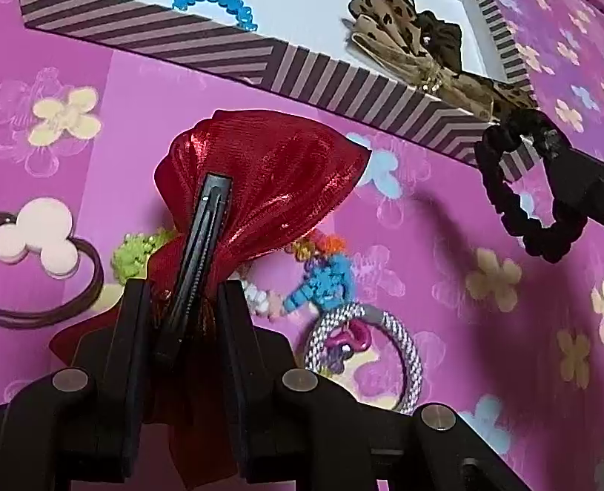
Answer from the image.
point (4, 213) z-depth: 15.6 centimetres
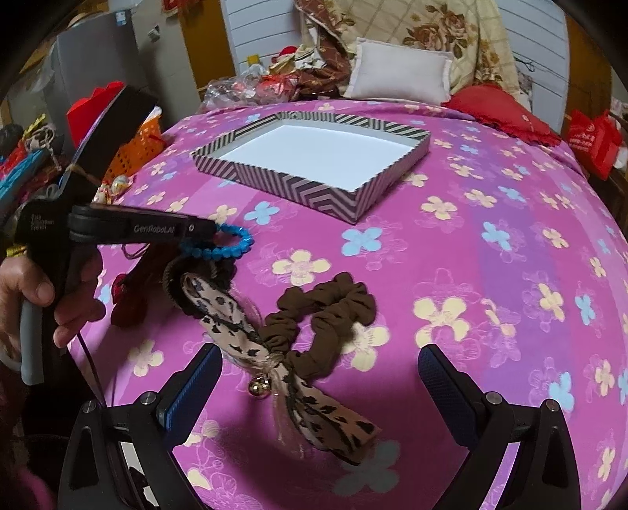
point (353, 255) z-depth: 19.9 centimetres
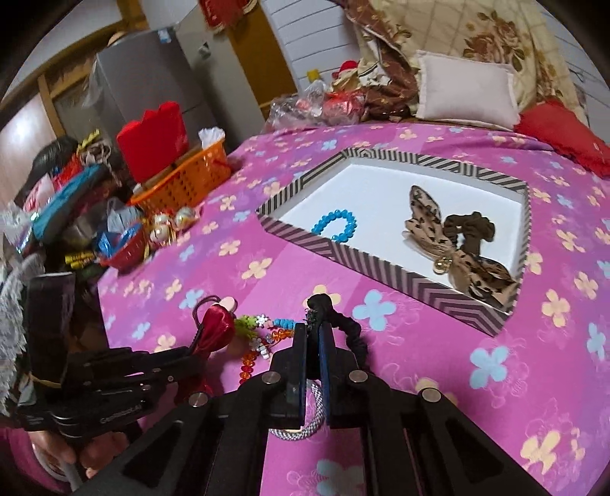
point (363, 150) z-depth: 37.3 centimetres
